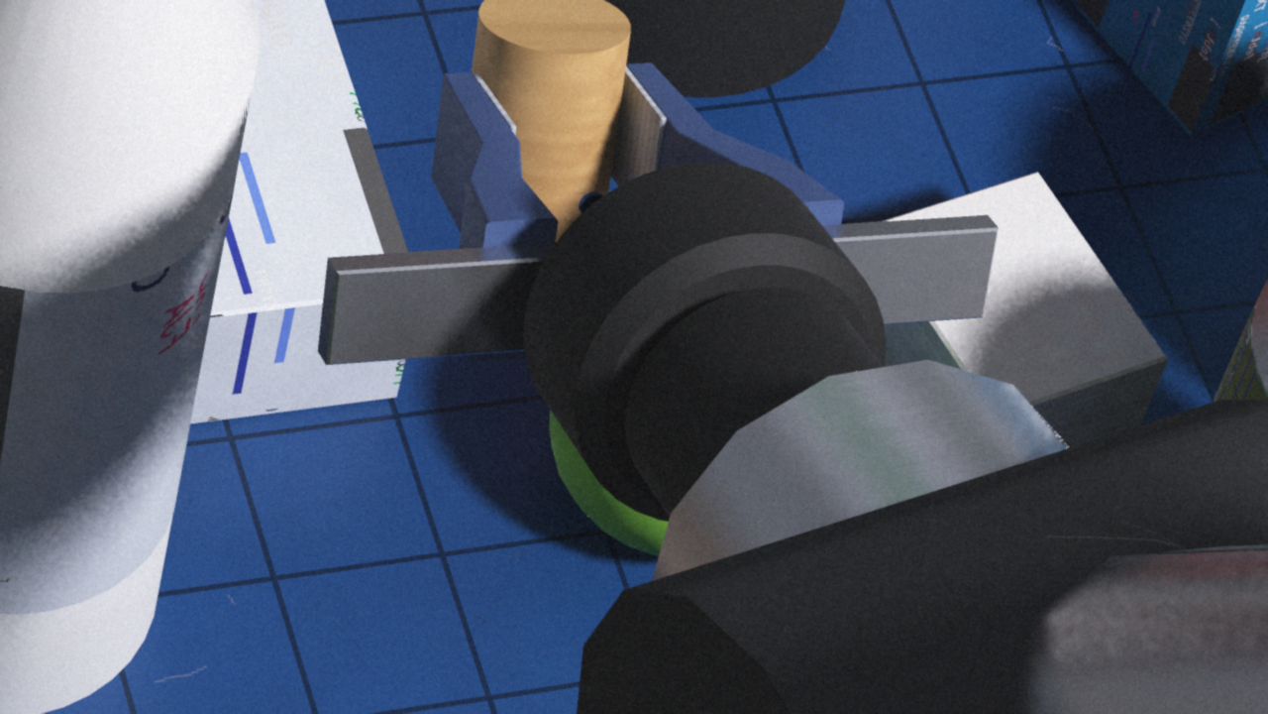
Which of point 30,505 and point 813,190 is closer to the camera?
point 813,190

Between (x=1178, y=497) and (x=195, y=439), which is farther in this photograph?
(x=195, y=439)

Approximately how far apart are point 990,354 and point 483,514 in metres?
0.12

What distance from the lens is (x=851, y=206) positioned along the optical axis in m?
1.27

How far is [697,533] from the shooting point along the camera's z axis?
33.00 inches

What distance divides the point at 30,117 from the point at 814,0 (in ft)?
1.08

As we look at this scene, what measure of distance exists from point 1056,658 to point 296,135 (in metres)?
0.47

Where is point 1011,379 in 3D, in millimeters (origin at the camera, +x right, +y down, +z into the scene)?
(87, 5, 1209)

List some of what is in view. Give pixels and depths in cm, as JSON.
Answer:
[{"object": "cylinder", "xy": [557, 90], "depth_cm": 97.6}]

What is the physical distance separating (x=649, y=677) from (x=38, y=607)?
1.117 ft

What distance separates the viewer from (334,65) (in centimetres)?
121.6

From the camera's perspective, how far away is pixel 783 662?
75.5 cm

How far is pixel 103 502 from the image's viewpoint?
1.09 m

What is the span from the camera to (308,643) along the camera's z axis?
45.88 inches

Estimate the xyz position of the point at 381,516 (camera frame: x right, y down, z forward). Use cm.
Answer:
(-5.7, 3.6, 119.0)

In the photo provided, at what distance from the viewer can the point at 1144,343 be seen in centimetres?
122.3

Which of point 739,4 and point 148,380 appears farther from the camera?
point 739,4

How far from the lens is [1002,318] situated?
1.22 metres
